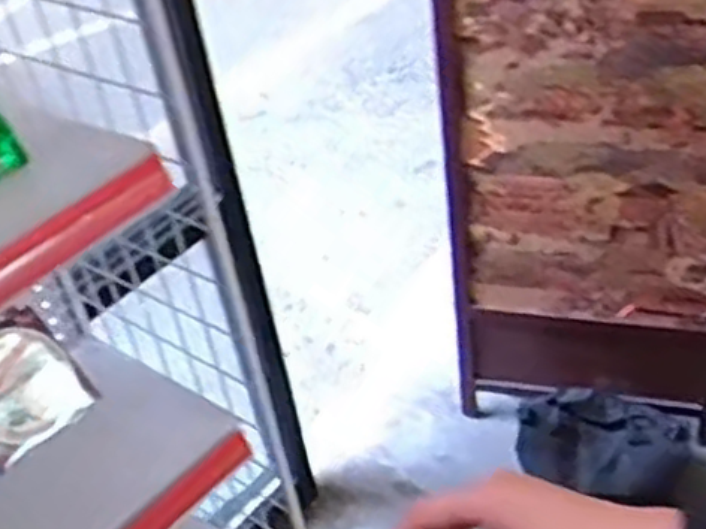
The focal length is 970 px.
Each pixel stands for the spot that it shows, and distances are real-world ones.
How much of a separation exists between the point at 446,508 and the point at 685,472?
1.338 metres

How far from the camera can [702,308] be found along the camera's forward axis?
5.440 feet

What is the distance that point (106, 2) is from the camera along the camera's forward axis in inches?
30.48

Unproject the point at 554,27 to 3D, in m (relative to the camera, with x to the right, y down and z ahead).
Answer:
(0.295, -0.347, 1.427)

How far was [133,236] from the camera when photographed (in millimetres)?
974

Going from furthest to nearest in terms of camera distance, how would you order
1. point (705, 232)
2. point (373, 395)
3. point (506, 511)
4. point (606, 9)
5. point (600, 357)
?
1. point (373, 395)
2. point (600, 357)
3. point (705, 232)
4. point (606, 9)
5. point (506, 511)

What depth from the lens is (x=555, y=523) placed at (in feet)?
1.574

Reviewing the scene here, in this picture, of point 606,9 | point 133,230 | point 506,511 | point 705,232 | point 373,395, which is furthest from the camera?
point 373,395

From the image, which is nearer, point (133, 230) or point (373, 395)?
point (133, 230)

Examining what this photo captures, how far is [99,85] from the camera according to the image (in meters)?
0.844

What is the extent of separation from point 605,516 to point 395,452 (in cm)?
142.2

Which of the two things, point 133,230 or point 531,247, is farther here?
point 531,247

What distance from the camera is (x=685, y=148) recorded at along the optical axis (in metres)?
1.489

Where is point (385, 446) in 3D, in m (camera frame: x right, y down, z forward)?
(0.063, 0.357, 1.897)

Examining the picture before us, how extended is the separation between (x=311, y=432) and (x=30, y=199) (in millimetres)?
1080

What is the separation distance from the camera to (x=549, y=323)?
1760 millimetres

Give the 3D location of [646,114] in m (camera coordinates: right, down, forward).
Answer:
(0.444, -0.227, 1.464)

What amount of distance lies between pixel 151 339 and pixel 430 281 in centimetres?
120.3

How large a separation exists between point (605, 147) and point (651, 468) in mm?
576

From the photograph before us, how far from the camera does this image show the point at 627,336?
173.2 centimetres

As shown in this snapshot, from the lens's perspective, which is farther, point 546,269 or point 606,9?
point 546,269

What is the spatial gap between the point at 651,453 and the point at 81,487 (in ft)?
3.450

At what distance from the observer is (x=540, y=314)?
1755 mm
